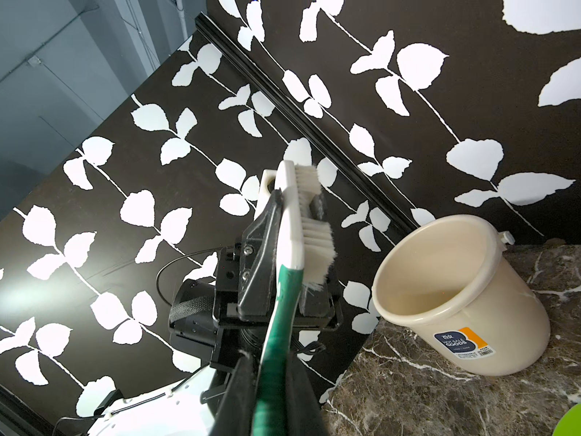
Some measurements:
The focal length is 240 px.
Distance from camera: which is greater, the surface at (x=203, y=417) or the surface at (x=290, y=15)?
The surface at (x=290, y=15).
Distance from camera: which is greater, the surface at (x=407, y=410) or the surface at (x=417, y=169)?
The surface at (x=417, y=169).
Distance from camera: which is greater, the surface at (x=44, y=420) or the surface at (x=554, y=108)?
The surface at (x=44, y=420).
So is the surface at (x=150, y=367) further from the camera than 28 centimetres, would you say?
Yes.
